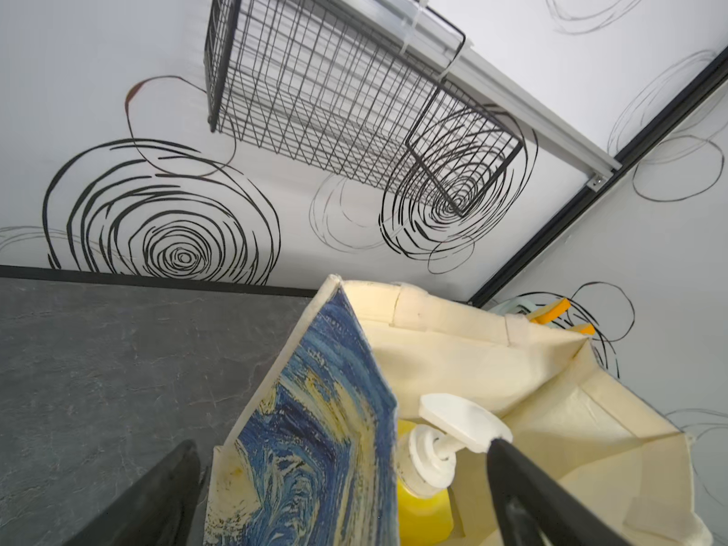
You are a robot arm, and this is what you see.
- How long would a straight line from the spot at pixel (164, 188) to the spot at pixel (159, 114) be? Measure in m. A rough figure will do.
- Around 0.09 m
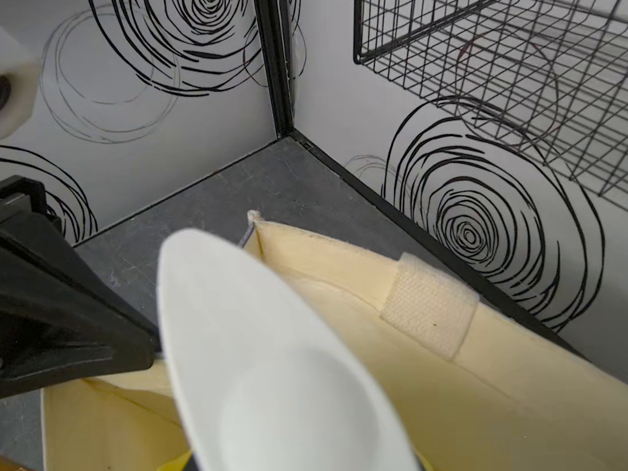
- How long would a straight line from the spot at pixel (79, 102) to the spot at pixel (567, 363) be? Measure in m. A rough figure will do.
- Around 0.65 m
